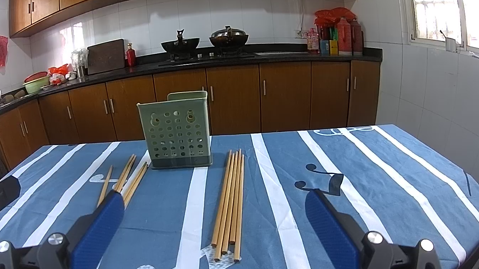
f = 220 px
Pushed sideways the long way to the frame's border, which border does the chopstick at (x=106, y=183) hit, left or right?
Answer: right
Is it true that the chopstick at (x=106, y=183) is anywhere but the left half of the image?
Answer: no
